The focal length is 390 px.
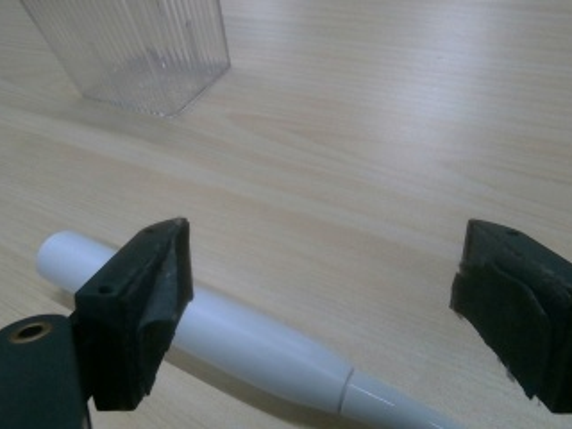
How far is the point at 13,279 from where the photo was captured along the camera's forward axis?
0.659ft

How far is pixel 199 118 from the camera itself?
10.78 inches

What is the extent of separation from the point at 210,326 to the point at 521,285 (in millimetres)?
109

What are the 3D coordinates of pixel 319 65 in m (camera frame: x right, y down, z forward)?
(0.026, -0.116, 0.301)

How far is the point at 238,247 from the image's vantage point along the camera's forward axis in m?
0.197

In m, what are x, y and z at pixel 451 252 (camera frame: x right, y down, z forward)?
(0.077, 0.018, 0.180)

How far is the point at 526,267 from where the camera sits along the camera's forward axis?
0.074 meters

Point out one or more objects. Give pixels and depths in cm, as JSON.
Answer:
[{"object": "cylinder", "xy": [249, 345], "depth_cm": 14.3}, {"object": "container", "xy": [134, 54], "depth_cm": 24.1}]

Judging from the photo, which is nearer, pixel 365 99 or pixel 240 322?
pixel 240 322

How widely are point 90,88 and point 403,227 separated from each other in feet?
0.832

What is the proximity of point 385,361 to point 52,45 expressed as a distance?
0.297 metres

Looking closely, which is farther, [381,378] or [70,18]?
[70,18]

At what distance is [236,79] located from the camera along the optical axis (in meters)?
0.302

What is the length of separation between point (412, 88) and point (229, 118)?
0.419 ft

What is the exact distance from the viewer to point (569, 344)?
0.213 feet

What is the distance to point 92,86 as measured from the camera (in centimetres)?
29.2

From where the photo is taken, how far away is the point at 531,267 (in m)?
0.073

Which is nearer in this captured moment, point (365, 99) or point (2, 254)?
point (2, 254)
